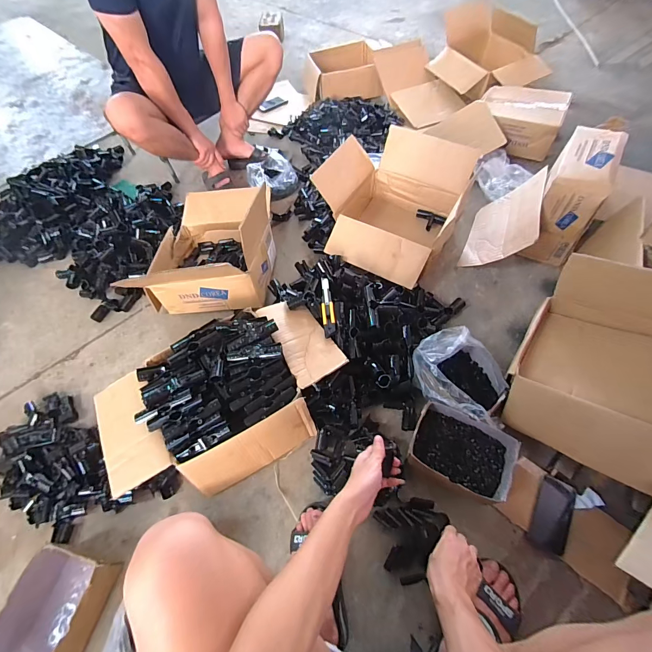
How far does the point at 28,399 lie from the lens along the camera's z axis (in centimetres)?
94.0

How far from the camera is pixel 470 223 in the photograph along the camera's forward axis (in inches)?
49.25

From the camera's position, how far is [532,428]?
78.0cm

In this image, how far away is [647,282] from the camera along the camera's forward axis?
2.564 feet

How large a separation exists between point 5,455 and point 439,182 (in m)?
1.489

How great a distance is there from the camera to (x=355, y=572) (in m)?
0.697

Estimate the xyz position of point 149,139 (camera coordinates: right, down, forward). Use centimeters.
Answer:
(-57.9, -60.9, 109.0)

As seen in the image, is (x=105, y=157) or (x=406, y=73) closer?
(x=105, y=157)

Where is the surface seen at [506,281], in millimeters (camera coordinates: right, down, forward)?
(594, -146, 1095)

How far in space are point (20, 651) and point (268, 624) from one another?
2.312ft

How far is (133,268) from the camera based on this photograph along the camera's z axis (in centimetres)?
113.7

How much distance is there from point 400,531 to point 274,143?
164.2 centimetres

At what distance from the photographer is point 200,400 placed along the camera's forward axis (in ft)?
2.415

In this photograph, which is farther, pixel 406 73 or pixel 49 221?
pixel 406 73

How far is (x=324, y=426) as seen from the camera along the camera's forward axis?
0.815 m

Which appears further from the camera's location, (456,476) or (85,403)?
(85,403)

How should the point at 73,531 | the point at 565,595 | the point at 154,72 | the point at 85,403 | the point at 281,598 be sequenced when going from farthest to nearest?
the point at 154,72, the point at 85,403, the point at 73,531, the point at 565,595, the point at 281,598

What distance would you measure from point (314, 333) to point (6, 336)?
1.036 m

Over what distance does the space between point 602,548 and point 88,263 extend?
159.5cm

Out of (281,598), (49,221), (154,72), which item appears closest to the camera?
(281,598)

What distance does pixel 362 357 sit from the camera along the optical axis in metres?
0.855

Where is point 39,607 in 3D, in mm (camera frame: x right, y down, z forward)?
(-593, 583, 691)

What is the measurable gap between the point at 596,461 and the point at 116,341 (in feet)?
4.272
